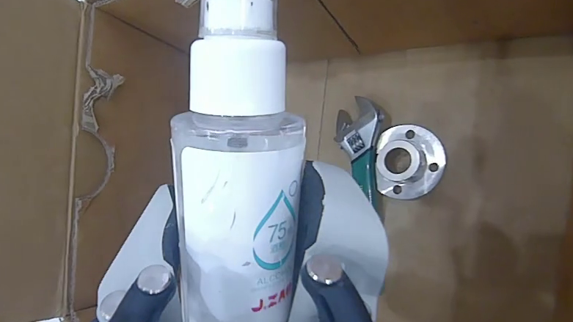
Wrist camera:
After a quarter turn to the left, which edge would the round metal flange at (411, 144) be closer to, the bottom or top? top
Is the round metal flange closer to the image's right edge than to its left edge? yes
